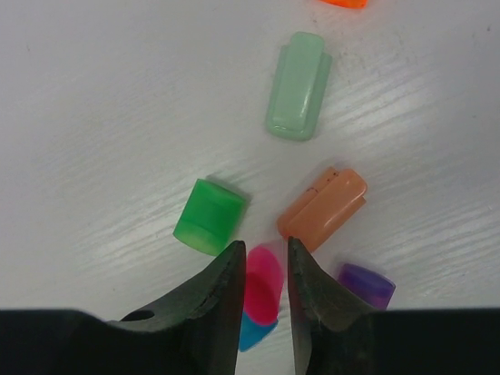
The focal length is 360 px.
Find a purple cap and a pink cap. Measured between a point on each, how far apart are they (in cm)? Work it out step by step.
Purple cap: pixel (366, 283), depth ≈ 16.5 cm
Pink cap: pixel (265, 259), depth ≈ 17.3 cm
Gap in the image plane ≈ 4.8 cm
Depth gap = 17.3 - 16.5 = 0.8 cm
Straight-line distance = √(gap in the image plane² + depth gap²) = √(4.8² + 0.8²) = 4.9 cm
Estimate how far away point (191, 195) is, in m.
0.173
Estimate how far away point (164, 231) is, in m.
0.187
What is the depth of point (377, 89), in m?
0.167
